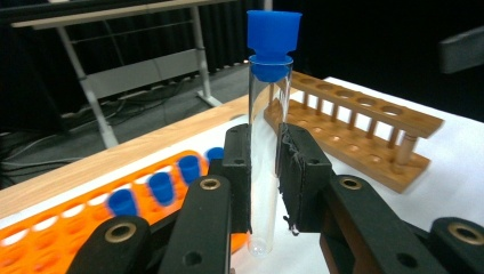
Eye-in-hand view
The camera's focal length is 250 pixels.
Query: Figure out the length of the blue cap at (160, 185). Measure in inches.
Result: 0.8 inches.
